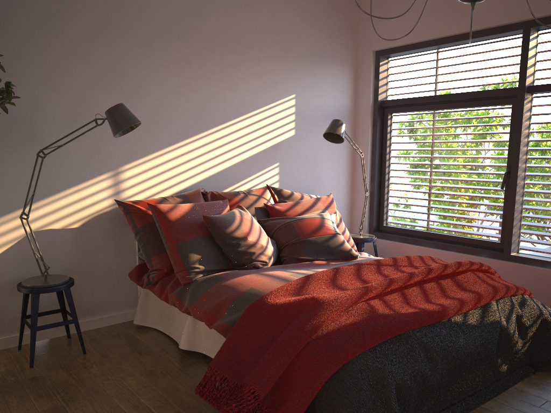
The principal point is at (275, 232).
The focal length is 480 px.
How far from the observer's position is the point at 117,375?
283cm

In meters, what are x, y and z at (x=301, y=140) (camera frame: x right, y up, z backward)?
(0.25, 0.91, -4.66)

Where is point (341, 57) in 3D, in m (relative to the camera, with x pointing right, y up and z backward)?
(0.68, 1.79, -4.87)

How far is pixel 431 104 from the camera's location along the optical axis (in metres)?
4.58

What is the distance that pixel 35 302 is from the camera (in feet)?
9.62

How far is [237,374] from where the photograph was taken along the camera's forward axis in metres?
2.26

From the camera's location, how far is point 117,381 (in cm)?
277

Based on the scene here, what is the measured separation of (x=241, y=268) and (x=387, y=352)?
137 centimetres

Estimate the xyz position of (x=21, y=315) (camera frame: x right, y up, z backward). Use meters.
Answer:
(-1.67, -0.55, -3.13)

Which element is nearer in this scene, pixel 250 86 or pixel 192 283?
pixel 192 283

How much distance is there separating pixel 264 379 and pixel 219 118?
261 cm

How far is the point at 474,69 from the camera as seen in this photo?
4.25 metres

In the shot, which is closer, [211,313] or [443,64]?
[211,313]

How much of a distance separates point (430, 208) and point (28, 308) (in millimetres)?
3631

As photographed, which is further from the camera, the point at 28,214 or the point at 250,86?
the point at 250,86

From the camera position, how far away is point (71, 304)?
307 cm

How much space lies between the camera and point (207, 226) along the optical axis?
10.8ft

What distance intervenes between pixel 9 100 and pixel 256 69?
2292mm

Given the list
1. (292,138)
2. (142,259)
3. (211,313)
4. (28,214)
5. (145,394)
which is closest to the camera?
(145,394)

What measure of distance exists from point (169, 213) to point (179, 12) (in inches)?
64.8

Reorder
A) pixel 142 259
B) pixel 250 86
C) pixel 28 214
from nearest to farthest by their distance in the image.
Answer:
pixel 28 214 → pixel 142 259 → pixel 250 86

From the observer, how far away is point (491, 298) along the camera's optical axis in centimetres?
280

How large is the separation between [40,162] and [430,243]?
11.3 ft
